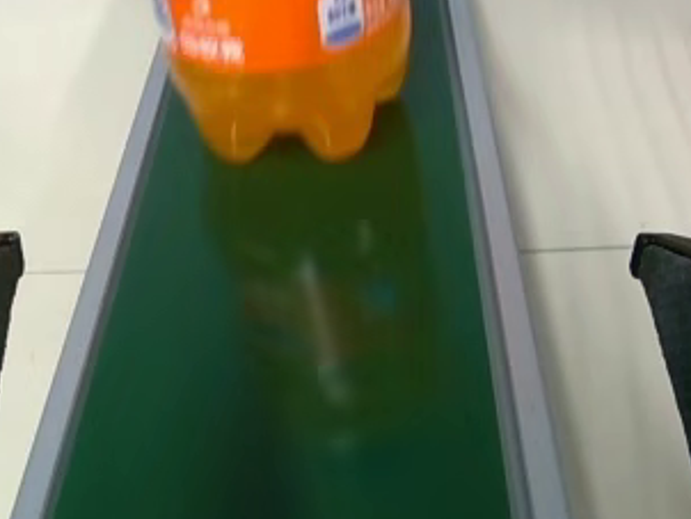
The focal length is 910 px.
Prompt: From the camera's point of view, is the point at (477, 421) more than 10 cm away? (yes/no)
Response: yes

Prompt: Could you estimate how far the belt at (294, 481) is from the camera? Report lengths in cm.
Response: 15.8

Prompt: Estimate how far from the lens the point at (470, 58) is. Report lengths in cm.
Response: 24.5

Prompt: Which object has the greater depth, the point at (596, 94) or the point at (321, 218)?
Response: point at (596, 94)

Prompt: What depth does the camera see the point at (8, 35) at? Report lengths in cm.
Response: 47.0

